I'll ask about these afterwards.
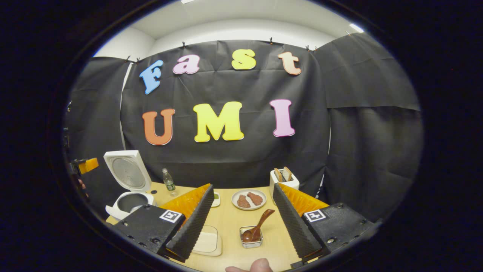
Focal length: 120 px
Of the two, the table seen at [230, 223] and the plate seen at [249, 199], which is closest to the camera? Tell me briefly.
I'd say the table.

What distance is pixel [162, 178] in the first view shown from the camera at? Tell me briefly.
Roughly 82.9 centimeters.

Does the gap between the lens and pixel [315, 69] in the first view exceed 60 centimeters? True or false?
true

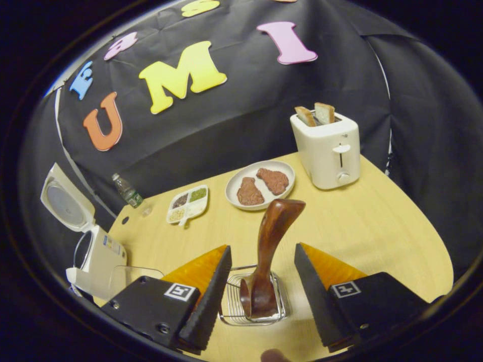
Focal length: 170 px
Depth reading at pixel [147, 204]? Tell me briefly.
Pixel [147, 204] sits about 60.5 centimeters away.

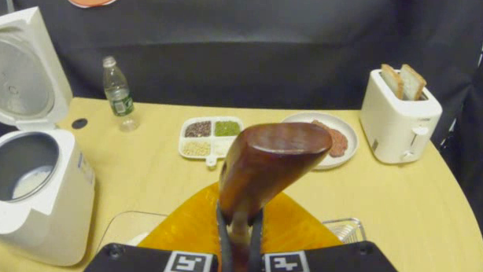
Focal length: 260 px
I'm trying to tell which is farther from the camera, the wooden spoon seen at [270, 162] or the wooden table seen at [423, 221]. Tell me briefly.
My answer is the wooden table.

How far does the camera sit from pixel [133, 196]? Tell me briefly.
49.0 centimeters from the camera.

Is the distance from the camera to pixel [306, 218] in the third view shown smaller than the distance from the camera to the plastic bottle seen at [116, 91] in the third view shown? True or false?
true

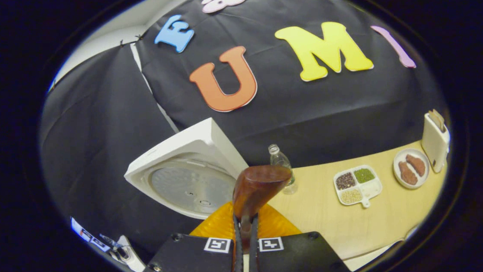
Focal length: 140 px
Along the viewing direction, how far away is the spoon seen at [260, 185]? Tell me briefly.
About 6.9 centimeters from the camera.

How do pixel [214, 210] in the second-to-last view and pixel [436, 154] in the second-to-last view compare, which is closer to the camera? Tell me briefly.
Pretty sure it's pixel [214, 210] in the second-to-last view.

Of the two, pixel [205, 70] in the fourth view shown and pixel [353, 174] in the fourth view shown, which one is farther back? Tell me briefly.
I think pixel [205, 70] in the fourth view shown.

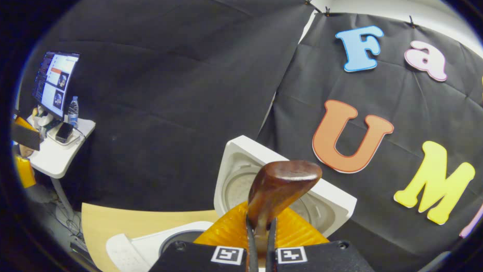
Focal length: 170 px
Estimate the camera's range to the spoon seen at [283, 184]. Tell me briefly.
Somewhere near 7.4 centimeters.

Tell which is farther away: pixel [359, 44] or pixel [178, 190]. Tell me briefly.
It would be pixel [178, 190].

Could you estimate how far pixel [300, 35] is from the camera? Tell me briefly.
Roughly 73.7 centimeters from the viewpoint.

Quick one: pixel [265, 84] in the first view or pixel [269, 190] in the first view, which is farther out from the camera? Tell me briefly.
My answer is pixel [265, 84] in the first view.

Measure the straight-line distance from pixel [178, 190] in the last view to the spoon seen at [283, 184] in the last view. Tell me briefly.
The distance is about 117.0 centimeters.

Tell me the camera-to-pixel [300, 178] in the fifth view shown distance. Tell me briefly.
Roughly 7.4 centimeters.

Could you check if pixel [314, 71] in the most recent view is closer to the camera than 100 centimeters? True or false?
true

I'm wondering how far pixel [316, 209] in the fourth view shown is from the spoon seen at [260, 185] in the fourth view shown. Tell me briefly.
I get 42.6 centimeters.

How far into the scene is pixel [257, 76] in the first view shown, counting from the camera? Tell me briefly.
Somewhere near 85.7 centimeters.

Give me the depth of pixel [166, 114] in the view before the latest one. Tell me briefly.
Maybe 69.0 centimeters.

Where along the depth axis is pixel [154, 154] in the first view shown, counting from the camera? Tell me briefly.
Close to 80.3 centimeters.

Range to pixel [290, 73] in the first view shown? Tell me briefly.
That's 85.6 centimeters.

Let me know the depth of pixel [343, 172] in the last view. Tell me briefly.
Roughly 58.5 centimeters.

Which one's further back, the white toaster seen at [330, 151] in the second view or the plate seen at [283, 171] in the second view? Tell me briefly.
Farther: the plate

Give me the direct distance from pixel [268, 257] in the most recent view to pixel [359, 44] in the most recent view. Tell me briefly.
97.6 centimeters or so.

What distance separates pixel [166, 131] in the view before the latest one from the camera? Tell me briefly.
Estimated at 69.3 centimeters.

